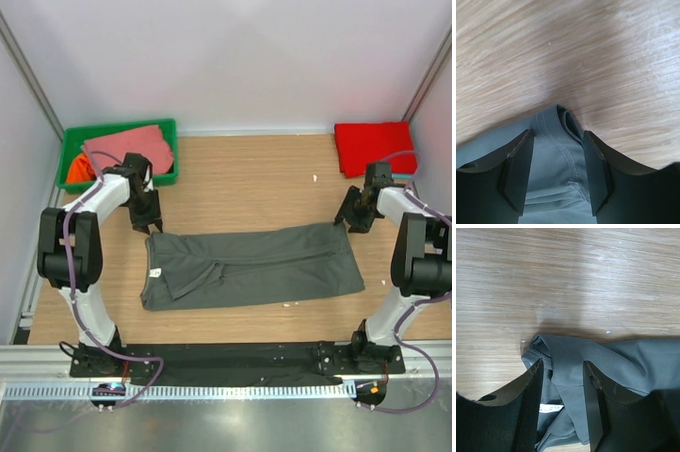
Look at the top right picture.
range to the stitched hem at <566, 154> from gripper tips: 31 mm
